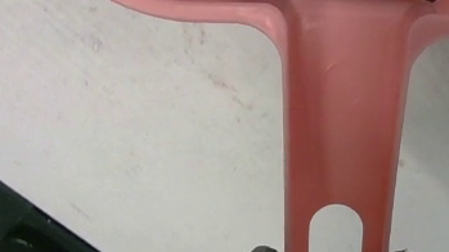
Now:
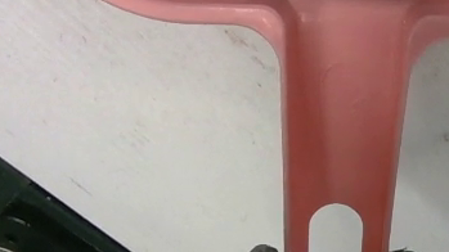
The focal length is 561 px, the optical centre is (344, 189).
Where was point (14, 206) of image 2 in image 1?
[18, 228]
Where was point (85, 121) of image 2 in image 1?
[84, 152]
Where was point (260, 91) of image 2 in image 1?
[239, 126]
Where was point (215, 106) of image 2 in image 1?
[200, 138]
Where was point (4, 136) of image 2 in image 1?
[10, 166]
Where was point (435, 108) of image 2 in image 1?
hidden
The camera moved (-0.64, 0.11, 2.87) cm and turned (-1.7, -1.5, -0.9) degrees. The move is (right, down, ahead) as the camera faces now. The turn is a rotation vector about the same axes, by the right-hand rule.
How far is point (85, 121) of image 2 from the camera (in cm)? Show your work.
In image 1: (84, 152)
Lens distortion: small
With the camera's turn undone = (84, 152) rotated by (1.7, 1.5, 0.9) degrees = (102, 132)
Disparity in x = 102 - 85 = 17 px
Pixels from centre = 102 - 344 = -242 px
Depth = (focal length * move right - pixels from centre * move ahead) / disparity = (561 * (-0.64) - (-242) * 2.87) / 17 = (-359.04 - (-694.54)) / 17 = 335.5 / 17 = 19.7 cm
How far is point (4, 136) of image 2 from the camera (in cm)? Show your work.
In image 1: (10, 166)
Lens distortion: small
With the camera's turn undone = (10, 166) rotated by (1.7, 1.5, 0.9) degrees = (30, 145)
Disparity in x = 30 - 4 = 26 px
Pixels from centre = 30 - 344 = -314 px
Depth = (focal length * move right - pixels from centre * move ahead) / disparity = (561 * (-0.64) - (-314) * 2.87) / 26 = (-359.04 - (-901.18)) / 26 = 542.14 / 26 = 20.9 cm
